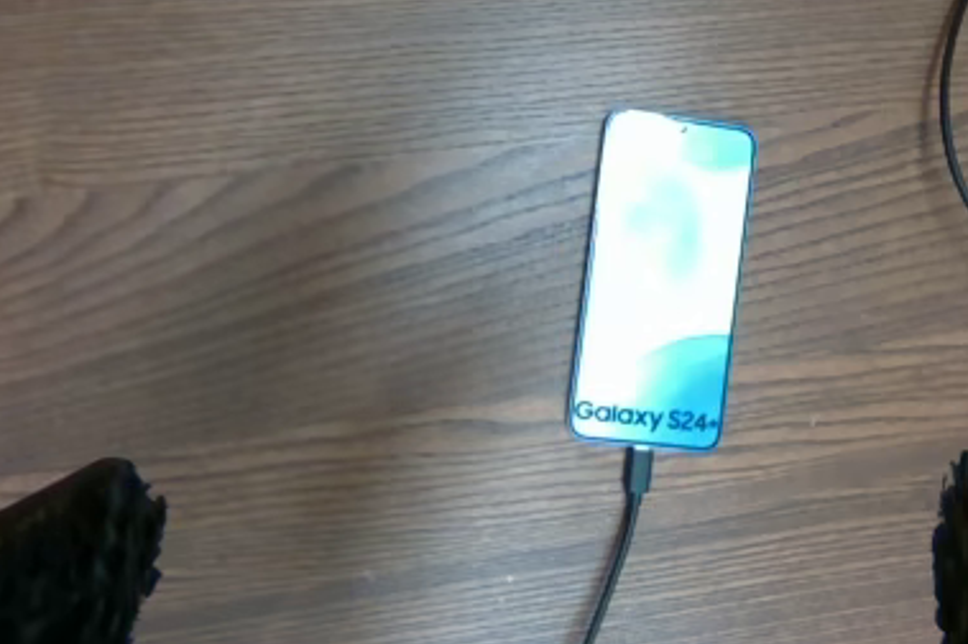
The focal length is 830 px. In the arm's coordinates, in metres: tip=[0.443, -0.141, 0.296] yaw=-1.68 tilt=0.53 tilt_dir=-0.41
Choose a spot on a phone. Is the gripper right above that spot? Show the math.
Phone: at (675, 162)
Going straight down, the gripper lands at: (445, 314)
Error right in the picture ~ 0.109 m
Error up in the picture ~ 0.073 m
Picture right, in the arm's axes = (cos(yaw), sin(yaw)) = (cos(-1.68), sin(-1.68)) = (-0.109, -0.994)
Picture up, in the arm's axes = (-sin(yaw), cos(yaw)) = (0.994, -0.109)
Move = error right * picture right + error up * picture up = 0.109 * (-0.109, -0.994) + 0.073 * (0.994, -0.109) = (0.061, -0.116) m
Goal = tip + move = (0.443, -0.141) + (0.061, -0.116) = (0.504, -0.257) m
Length of the move = sqrt(0.061**2 + (-0.116)**2) = 0.131 m
Lined up (within 0.02 m)? 0.131 >= 0.02, so no
